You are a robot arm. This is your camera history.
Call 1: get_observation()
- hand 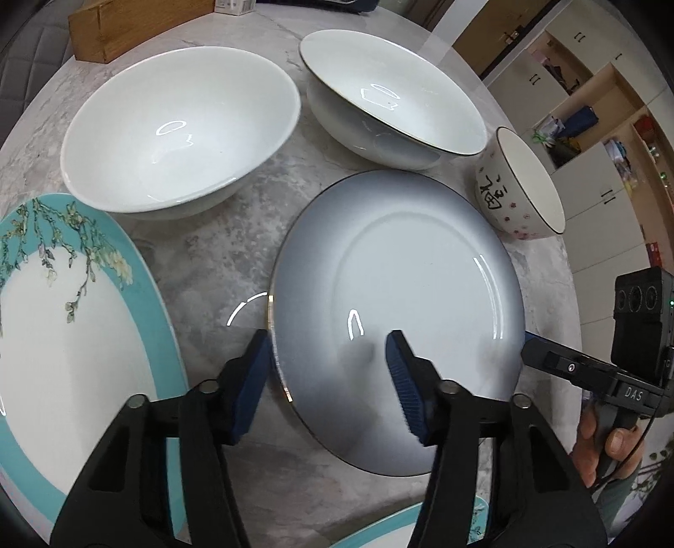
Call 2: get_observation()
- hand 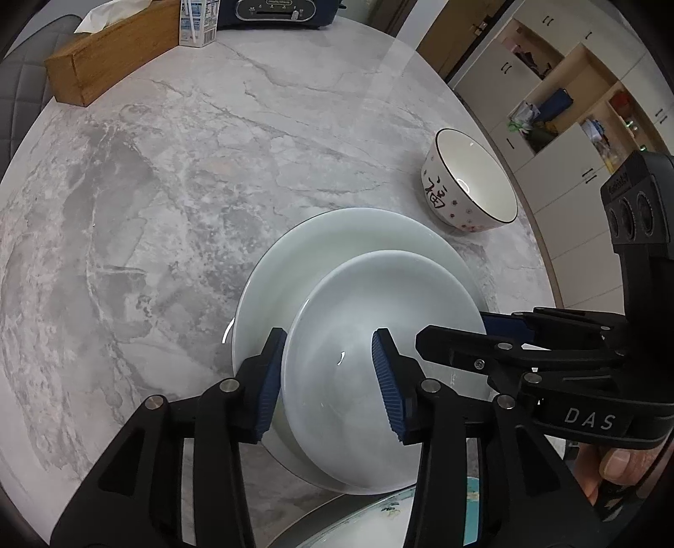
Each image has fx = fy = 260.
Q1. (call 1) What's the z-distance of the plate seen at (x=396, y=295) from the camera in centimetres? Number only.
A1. 15.5

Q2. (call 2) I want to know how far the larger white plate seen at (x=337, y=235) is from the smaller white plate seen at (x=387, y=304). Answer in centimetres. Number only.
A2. 4.7

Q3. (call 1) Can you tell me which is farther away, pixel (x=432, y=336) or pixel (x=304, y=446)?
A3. pixel (x=432, y=336)

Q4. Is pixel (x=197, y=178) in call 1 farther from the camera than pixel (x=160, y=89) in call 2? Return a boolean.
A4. false

